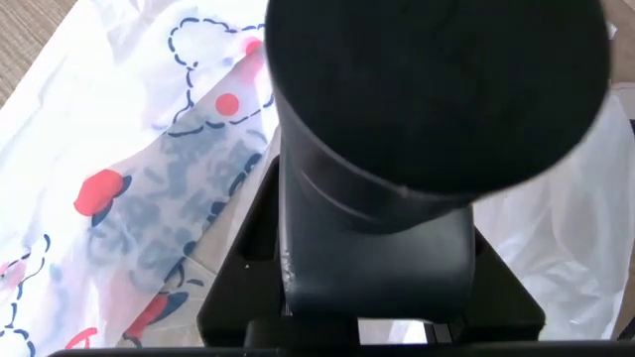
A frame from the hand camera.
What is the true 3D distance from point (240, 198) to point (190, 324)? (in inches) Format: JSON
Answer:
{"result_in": 2.8}
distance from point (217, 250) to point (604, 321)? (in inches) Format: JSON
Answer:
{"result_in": 9.0}
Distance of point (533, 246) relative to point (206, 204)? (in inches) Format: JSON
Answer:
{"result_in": 8.0}
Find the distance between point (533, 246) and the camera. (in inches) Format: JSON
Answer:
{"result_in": 8.0}
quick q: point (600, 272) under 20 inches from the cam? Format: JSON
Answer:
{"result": true}
